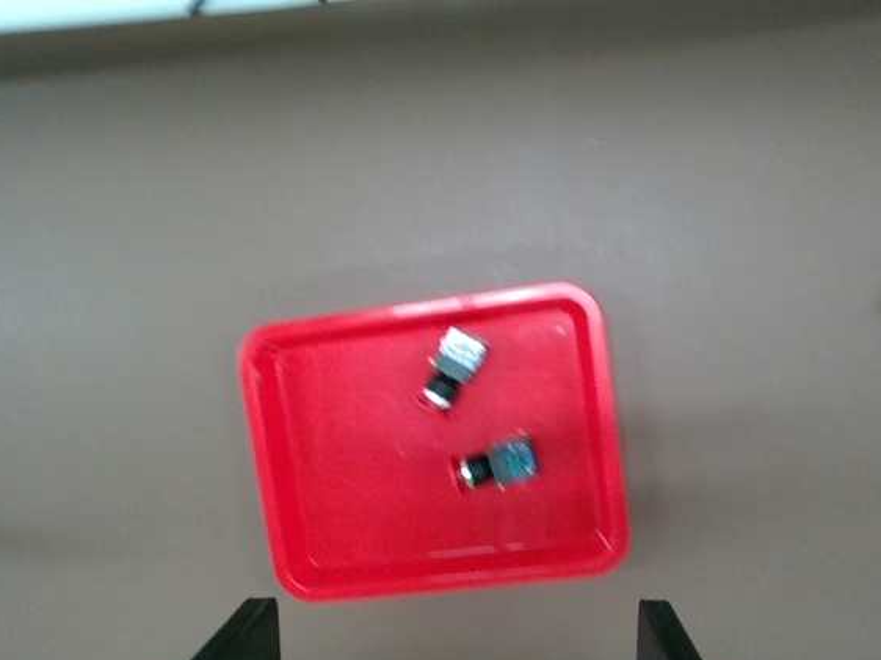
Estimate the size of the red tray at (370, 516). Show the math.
Physical size ≈ 32.8 cm
Edges: (257, 470), (616, 422)
Size in pixels = √((616 - 257)² + (470 - 422)²) = 362 px
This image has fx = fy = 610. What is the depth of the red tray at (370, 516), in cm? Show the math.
Distance from the camera = focal length · physical size / size in pixels = 610 · 32.8 / 362 = 55.3 cm
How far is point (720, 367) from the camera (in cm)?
54.6
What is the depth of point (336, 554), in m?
0.588
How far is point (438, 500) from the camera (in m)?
0.576
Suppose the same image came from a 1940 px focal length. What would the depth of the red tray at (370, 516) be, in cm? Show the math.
Distance from the camera = focal length · physical size / size in pixels = 1940 · 32.8 / 362 = 175.8 cm
